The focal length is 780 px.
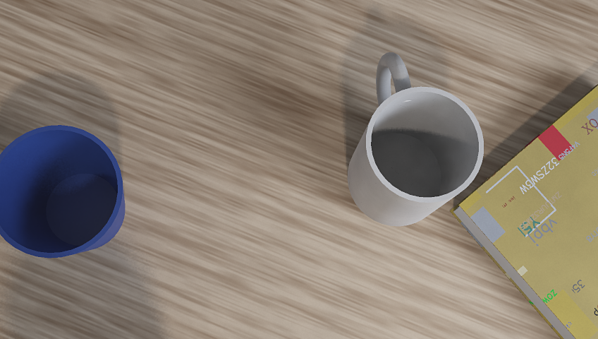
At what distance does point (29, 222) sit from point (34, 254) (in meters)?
0.053

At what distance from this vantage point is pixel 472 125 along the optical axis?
457mm

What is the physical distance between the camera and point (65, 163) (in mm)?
517

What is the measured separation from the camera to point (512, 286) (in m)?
0.539

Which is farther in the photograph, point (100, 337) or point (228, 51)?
point (228, 51)

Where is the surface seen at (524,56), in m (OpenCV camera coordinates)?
(0.166, -0.083, 0.574)

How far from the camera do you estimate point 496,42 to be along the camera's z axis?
575mm

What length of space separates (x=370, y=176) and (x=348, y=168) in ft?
0.279

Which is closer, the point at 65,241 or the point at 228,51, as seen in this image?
the point at 65,241

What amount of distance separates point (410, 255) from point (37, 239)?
247 millimetres

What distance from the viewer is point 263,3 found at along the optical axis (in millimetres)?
573

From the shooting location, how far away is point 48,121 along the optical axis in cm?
54.9

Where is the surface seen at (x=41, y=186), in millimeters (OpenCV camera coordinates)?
(-171, 11, 518)

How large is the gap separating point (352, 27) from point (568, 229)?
0.682 ft

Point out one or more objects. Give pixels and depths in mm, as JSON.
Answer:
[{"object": "mug", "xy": [412, 150], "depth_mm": 552}, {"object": "cup", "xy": [59, 192], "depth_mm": 535}]

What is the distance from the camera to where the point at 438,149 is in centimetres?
53.6

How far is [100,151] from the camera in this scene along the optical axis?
479mm

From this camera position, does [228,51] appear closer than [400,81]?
No
